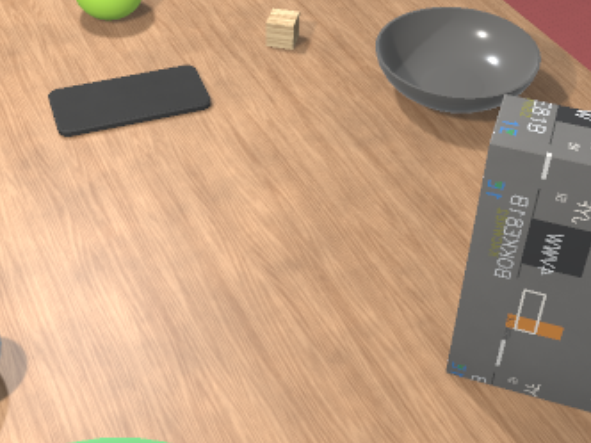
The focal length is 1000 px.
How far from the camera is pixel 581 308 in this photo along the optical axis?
26.64 inches

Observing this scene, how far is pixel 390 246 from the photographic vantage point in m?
0.863

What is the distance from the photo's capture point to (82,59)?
1.060 m

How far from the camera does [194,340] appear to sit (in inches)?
30.79

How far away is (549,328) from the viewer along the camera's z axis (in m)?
0.698

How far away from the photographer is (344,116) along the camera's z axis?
99.6 cm
